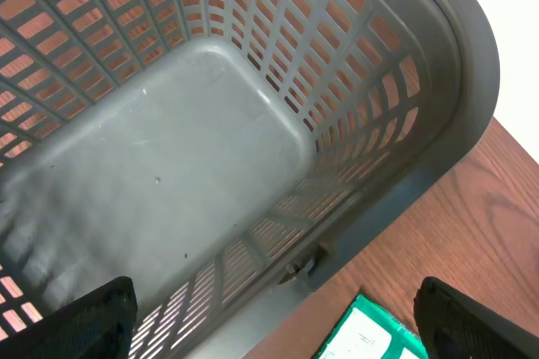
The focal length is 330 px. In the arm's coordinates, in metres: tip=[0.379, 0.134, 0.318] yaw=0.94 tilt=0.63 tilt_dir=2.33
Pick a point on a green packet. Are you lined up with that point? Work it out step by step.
Green packet: pixel (368, 335)
Going straight down, the gripper lands at: (240, 247)
Offset right in the image ≈ 0.164 m
Offset up in the image ≈ -0.109 m
Image right, in the arm's axes = (cos(yaw), sin(yaw)) = (cos(0.94), sin(0.94)) = (0.590, 0.808)
Image up, in the arm's axes = (-sin(yaw), cos(yaw)) = (-0.808, 0.590)
Move = offset right × image right + offset up × image up = 0.164 × (0.590, 0.808) + (-0.109) × (-0.808, 0.590) = (0.185, 0.068) m
Target = tip + move = (0.379, 0.134) + (0.185, 0.068) = (0.564, 0.202) m
Length of the move = √(0.185² + 0.068²) = 0.197 m
Lined up (within 0.02 m)? 0.197 ≥ 0.02, so no
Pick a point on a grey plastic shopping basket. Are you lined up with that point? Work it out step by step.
Grey plastic shopping basket: pixel (187, 131)
Going straight down, the gripper lands at: (240, 247)
Offset right in the image ≈ -0.072 m
Offset up in the image ≈ 0.147 m
Image right, in the arm's axes = (cos(yaw), sin(yaw)) = (cos(0.94), sin(0.94)) = (0.590, 0.808)
Image up, in the arm's axes = (-sin(yaw), cos(yaw)) = (-0.808, 0.590)
Move = offset right × image right + offset up × image up = -0.072 × (0.590, 0.808) + 0.147 × (-0.808, 0.590) = (-0.161, 0.029) m
Target = tip + move = (0.379, 0.134) + (-0.161, 0.029) = (0.218, 0.163) m
Length of the move = √((-0.161)² + 0.029²) = 0.164 m
Lined up (within 0.02 m)? 0.164 ≥ 0.02, so no
